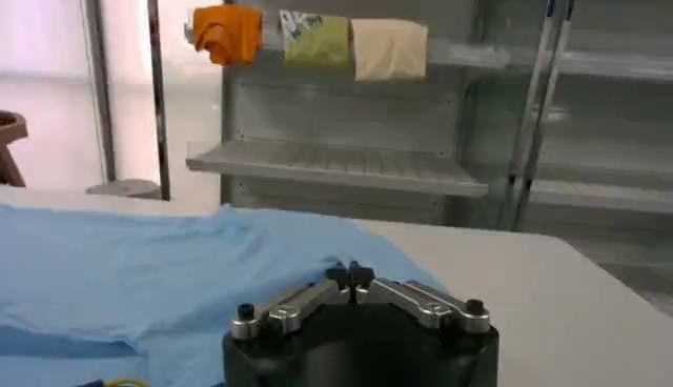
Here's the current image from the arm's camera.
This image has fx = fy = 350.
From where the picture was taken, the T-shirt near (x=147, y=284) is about 0.3 m away.
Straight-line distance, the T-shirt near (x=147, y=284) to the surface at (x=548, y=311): 0.4 m.
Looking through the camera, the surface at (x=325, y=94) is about 1.3 m away.
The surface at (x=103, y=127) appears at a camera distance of 1.6 m.
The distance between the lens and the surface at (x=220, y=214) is 0.5 m.
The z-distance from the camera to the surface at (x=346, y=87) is 1.3 m.
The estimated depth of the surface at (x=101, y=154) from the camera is 1.7 m.
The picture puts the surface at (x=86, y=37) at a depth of 1.5 m.
